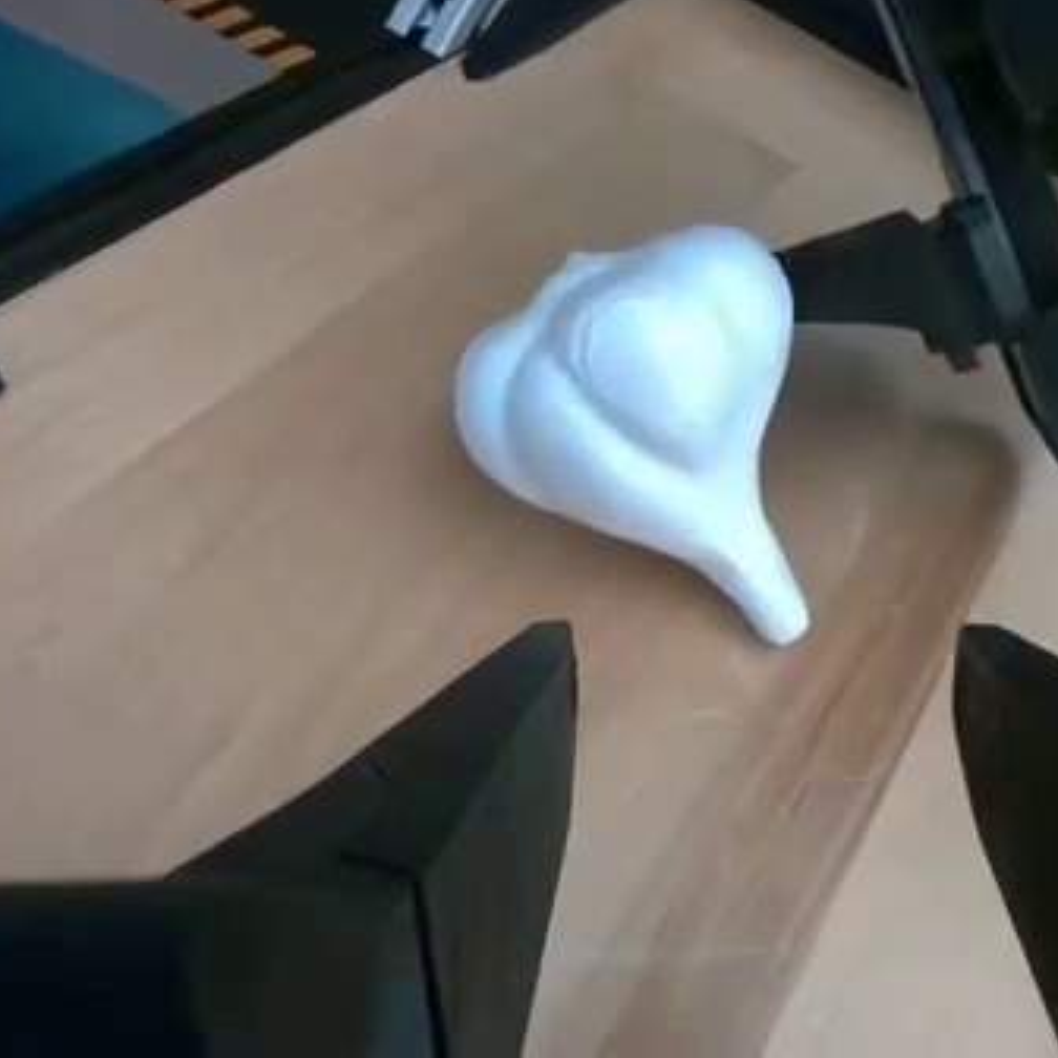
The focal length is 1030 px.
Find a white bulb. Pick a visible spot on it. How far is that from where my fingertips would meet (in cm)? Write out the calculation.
Where the fingertips would meet: at (771, 670), depth ≈ 10.9 cm
White bulb: at (621, 382), depth ≈ 15.4 cm
Ahead = object depth - fingertip depth = 15.4 - 10.9 = 4.5 cm
Right of the fingertips ≈ -1.8 cm
Down from the fingertips ≈ -3.5 cm
Straight-line distance = √(ahead² + right² + down²) = √(4.5² + (-1.8)² + (-3.5)²) = 6.0 cm
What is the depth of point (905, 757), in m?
0.183
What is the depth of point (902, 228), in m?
0.187
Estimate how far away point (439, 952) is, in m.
0.064
